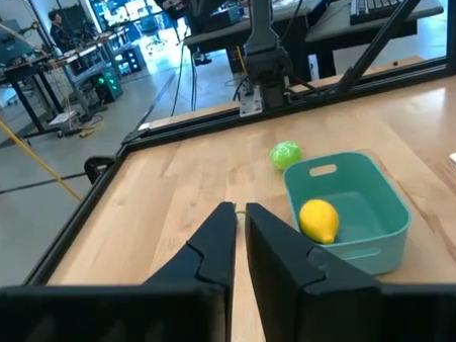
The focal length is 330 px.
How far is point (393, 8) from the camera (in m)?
0.87
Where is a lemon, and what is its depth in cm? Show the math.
Location: (317, 214)
Edges: (299, 221), (338, 221)
Apparent span = 338 - 299 = 39 px
True span ≈ 4.0 cm
Depth = focal length * true span / apparent span = 330 * 4.0 / 39 = 33.8 cm
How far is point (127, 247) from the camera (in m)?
0.47
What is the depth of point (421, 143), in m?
0.48
